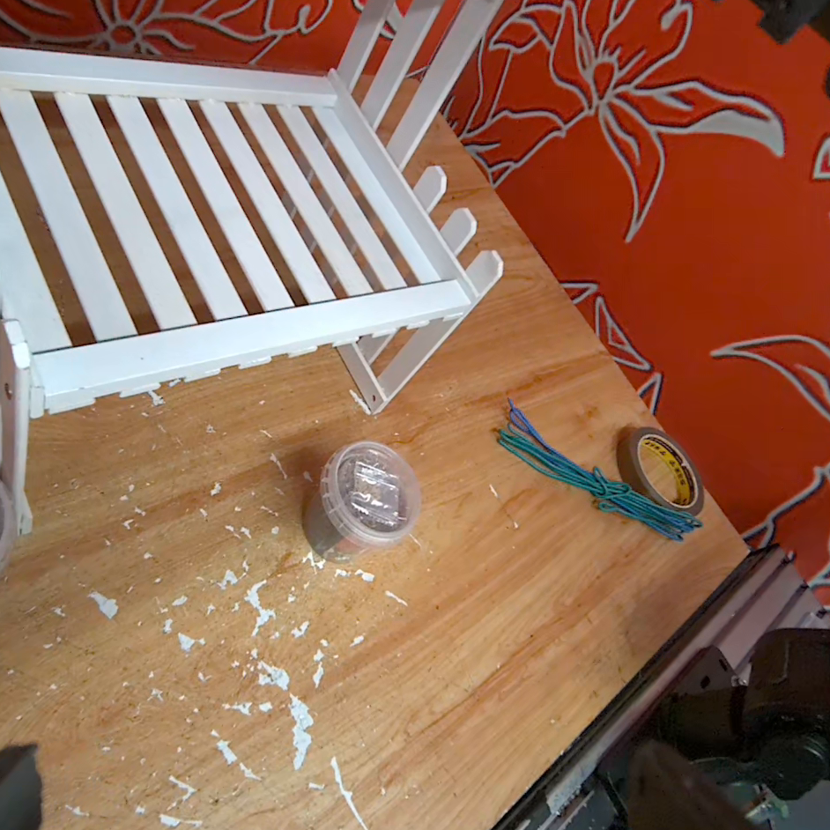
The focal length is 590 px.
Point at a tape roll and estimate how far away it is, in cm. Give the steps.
Position in the image: (644, 448)
Edges: (621, 440), (704, 502)
Size in the image = sqrt((704 - 621)^2 + (502 - 440)^2) = 104 px
Physical size: about 10.8 cm
Distance = focal length * physical size / size in the image = 590 * 10.8 / 104 = 61.3 cm
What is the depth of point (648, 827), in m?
0.082
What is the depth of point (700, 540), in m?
0.619
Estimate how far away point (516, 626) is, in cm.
46.8
